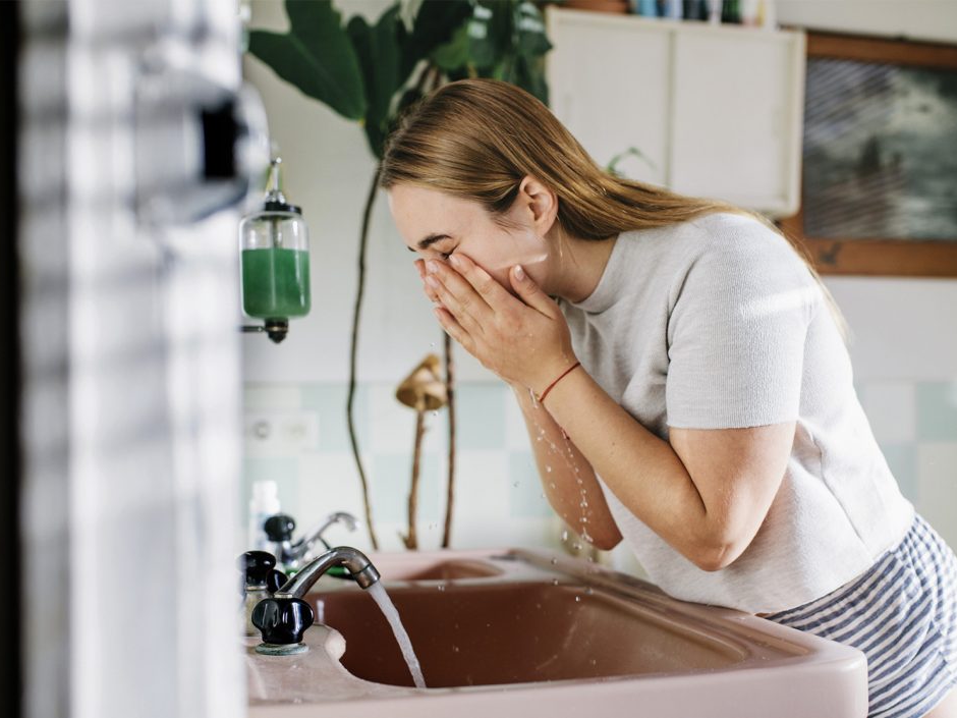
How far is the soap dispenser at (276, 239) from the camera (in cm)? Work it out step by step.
Edges: (273, 157), (276, 344)
Real size ~ 21.6 cm
Size in pixels = sqrt((276 - 273)**2 + (344 - 157)**2) = 187 px
Focal length ~ 1030 px
Distance = focal length * real size / size in pixels = 1030 * 21.6 / 187 = 119.0 cm
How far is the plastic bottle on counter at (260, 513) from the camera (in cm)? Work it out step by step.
Edges: (267, 479), (260, 549)
Real size ~ 10.1 cm
Size in pixels = sqrt((267 - 260)**2 + (549 - 479)**2) = 70 px
Distance = focal length * real size / size in pixels = 1030 * 10.1 / 70 = 148.6 cm
